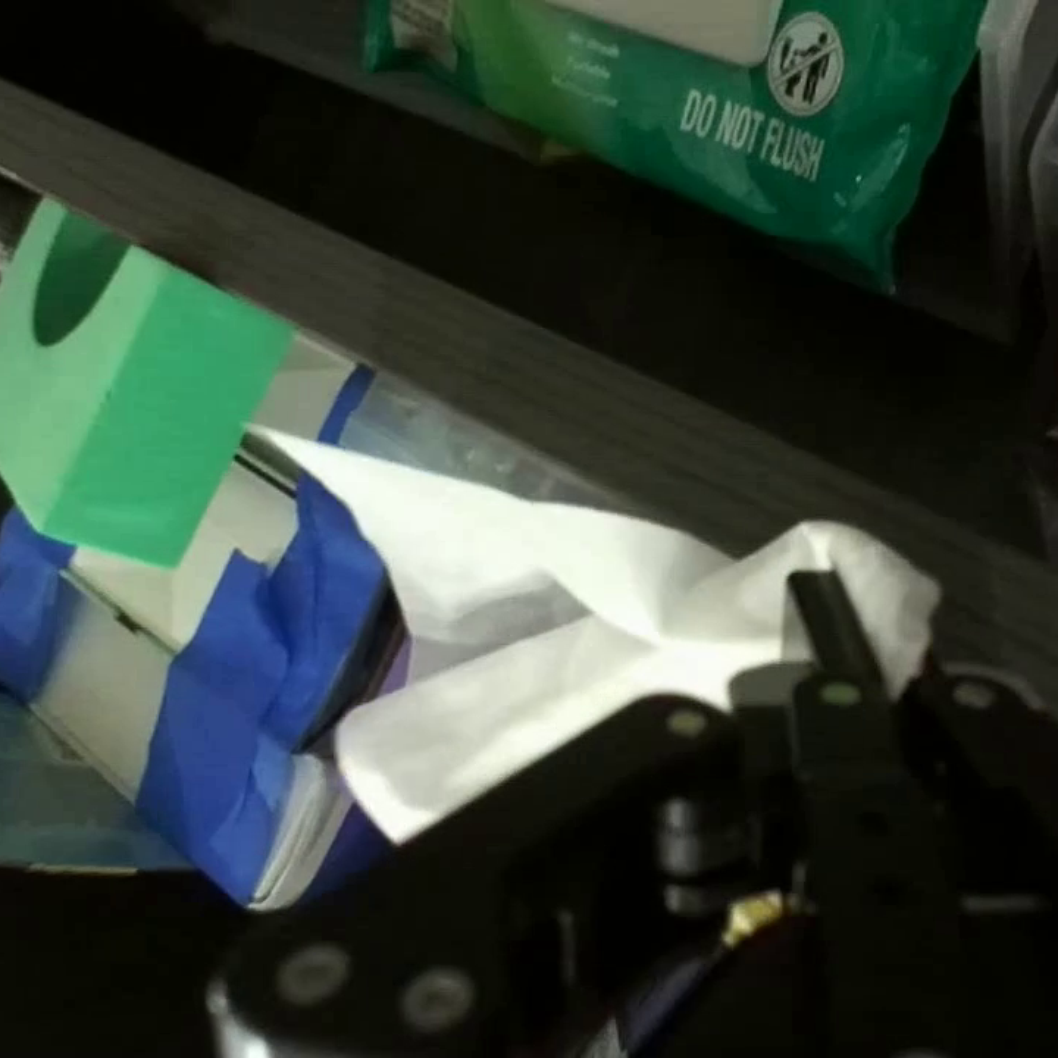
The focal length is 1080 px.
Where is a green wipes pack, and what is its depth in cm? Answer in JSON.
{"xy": [764, 105], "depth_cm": 35.1}
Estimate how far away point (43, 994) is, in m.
0.494
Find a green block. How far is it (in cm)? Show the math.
Pixel: (118, 365)
Edge pixels: (35, 527), (170, 265)
Span in the image = √((170 - 35)² + (527 - 265)²) = 295 px
Actual span ≈ 7.4 cm
Depth = focal length · actual span / span in the image = 1080 · 7.4 / 295 = 27.1 cm
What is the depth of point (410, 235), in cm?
67.7
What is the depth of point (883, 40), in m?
0.321
